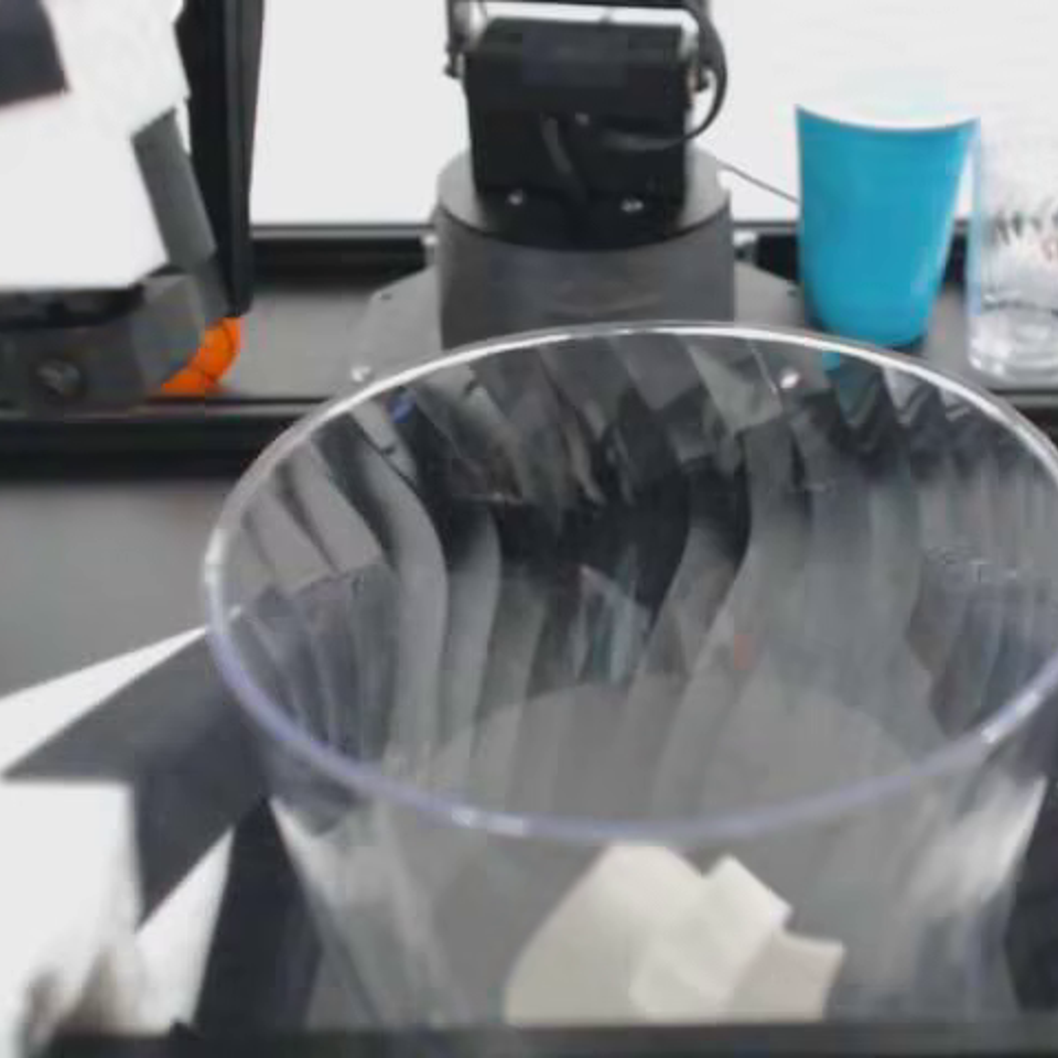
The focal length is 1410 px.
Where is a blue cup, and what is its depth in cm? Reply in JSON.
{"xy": [880, 175], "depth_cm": 60.4}
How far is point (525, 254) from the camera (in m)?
0.54
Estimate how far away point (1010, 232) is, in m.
0.61
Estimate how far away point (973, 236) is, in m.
0.63
